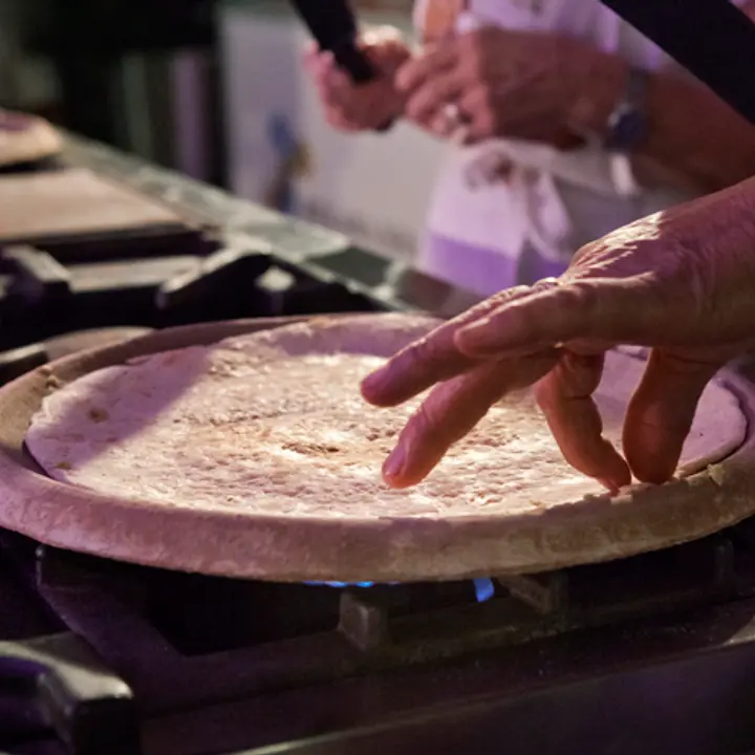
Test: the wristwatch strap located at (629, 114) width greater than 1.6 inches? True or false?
False

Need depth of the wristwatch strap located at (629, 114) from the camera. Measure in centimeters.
Approximately 116.1 centimeters

